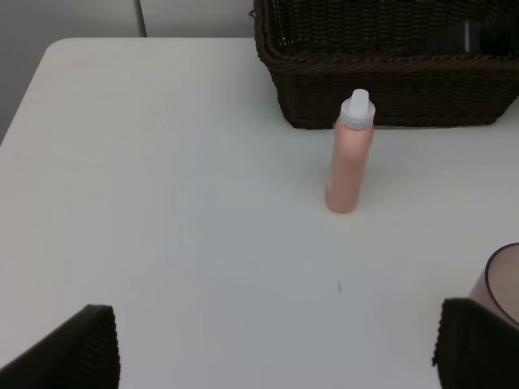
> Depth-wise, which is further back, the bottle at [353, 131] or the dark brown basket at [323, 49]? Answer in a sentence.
Comparing the bottle at [353, 131] with the dark brown basket at [323, 49], the object at greater depth is the dark brown basket.
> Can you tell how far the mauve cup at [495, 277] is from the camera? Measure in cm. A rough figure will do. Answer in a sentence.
The mauve cup at [495, 277] lies at roughly 32 cm from the camera.
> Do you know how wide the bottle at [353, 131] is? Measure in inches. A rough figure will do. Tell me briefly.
Width-wise, the bottle at [353, 131] comes in at 1 in.
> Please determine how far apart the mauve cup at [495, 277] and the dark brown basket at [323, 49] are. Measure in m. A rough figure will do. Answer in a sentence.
The estimated distance from the dark brown basket at [323, 49] to the mauve cup at [495, 277] is 0.39 m.
